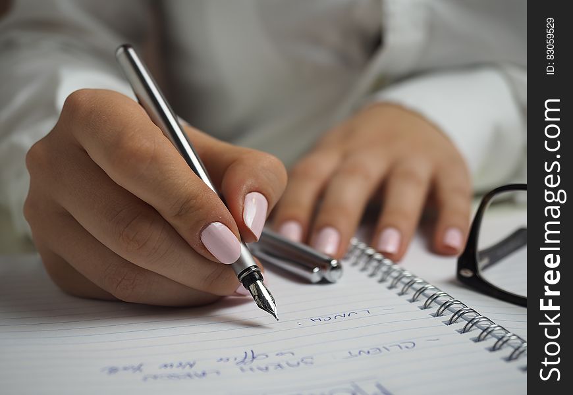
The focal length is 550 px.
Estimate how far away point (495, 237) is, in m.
0.392
